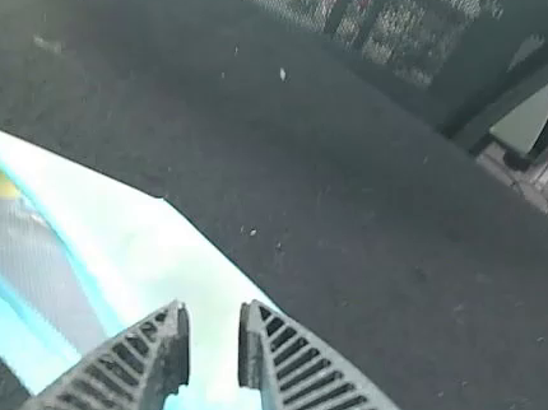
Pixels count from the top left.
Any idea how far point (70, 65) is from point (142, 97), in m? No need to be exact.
0.06 metres
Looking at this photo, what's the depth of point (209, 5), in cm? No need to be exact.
49 centimetres
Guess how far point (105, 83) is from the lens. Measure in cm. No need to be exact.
40 centimetres
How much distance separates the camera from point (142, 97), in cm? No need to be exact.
40 centimetres
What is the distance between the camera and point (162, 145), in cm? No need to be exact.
38 centimetres
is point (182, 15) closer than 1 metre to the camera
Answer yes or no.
yes
